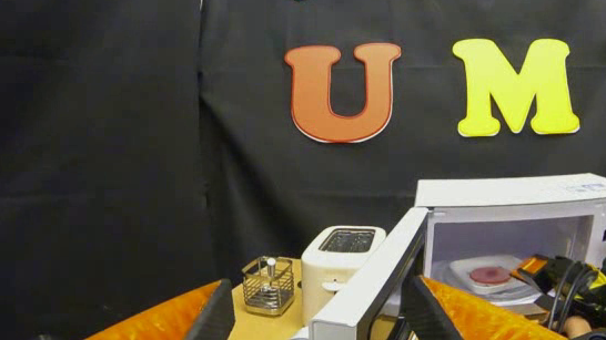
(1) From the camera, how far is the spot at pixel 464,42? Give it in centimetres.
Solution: 78 centimetres
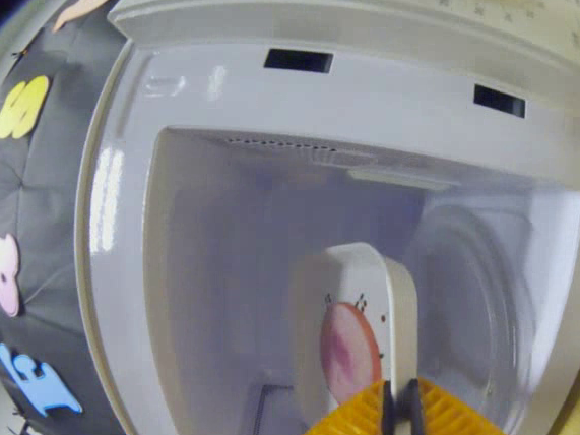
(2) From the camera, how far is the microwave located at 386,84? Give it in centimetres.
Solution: 11 centimetres
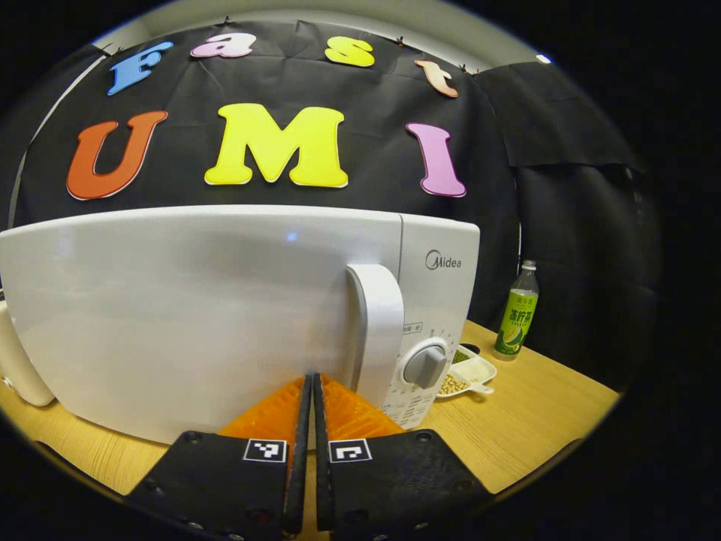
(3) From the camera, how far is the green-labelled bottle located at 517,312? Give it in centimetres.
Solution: 34 centimetres
